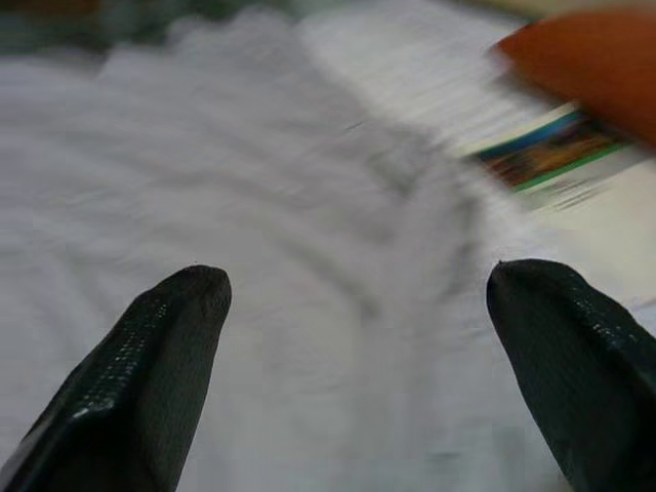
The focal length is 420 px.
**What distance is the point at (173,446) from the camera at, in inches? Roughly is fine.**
3in

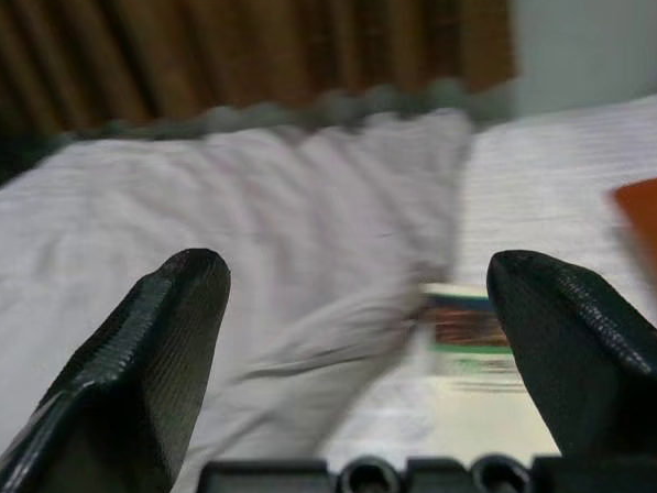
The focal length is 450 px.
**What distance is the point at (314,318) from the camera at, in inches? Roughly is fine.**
18in

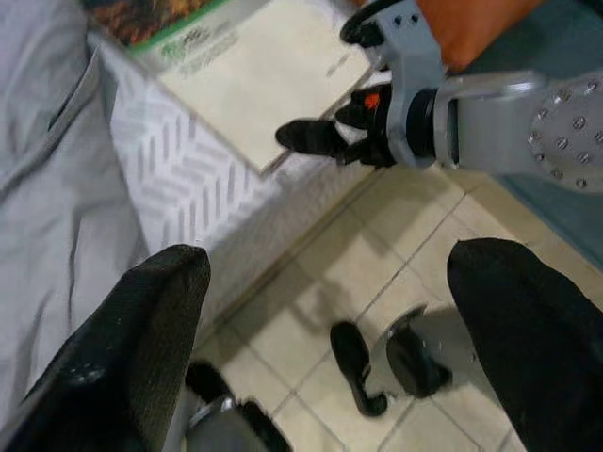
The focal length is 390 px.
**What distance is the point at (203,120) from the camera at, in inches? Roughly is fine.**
14in

